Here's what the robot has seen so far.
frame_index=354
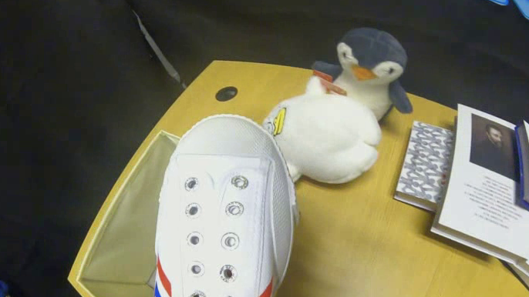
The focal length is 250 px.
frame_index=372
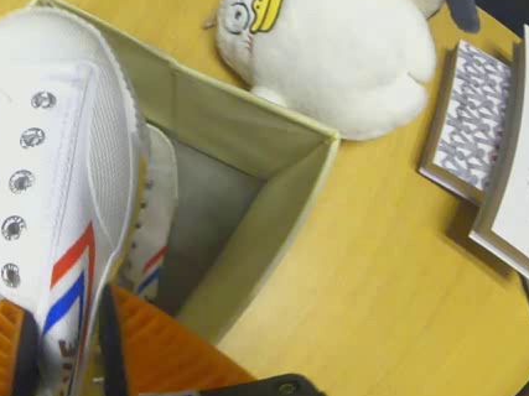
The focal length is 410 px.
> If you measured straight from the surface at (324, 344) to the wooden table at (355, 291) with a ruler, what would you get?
6.2 cm
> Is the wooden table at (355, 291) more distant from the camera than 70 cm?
no
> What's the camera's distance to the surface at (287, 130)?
21.6 cm
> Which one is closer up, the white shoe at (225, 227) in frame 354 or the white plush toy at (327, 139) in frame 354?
the white shoe
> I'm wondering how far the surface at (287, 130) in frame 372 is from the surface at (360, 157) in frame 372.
19.6 cm
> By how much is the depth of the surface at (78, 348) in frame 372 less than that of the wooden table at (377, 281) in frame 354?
17.3 cm
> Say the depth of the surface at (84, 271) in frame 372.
11.8 cm
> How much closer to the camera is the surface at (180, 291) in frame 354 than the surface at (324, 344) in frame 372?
26.5 cm
